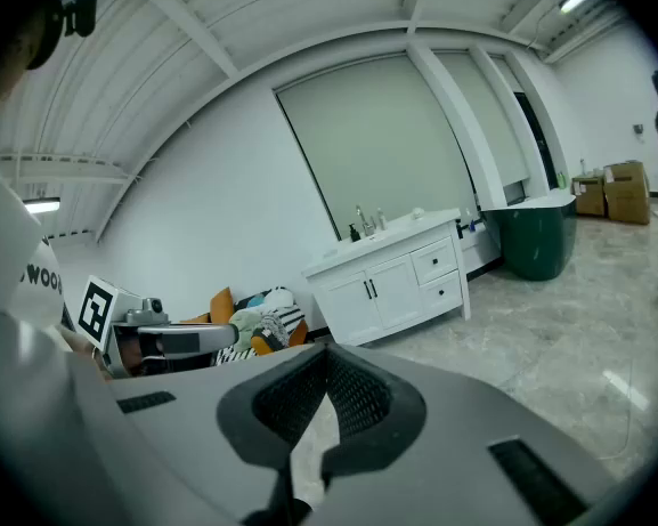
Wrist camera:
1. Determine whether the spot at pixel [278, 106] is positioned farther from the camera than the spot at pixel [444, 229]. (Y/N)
Y
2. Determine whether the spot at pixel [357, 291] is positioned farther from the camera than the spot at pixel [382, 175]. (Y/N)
N
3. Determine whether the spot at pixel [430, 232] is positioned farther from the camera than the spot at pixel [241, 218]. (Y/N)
N
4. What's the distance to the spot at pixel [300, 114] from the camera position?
4.4 feet
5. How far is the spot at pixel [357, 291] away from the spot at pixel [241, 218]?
4.0 feet
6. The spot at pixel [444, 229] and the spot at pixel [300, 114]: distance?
5.4 feet
